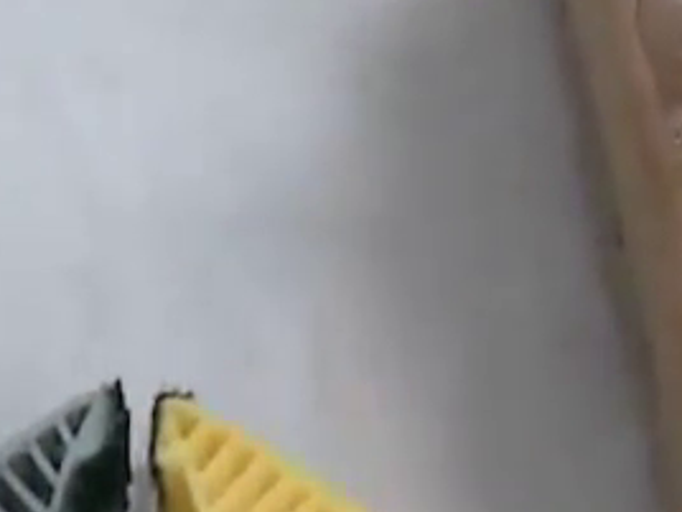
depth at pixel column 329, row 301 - 7.9 inches
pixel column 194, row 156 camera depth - 8.7 inches
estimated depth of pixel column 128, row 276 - 8.3 inches
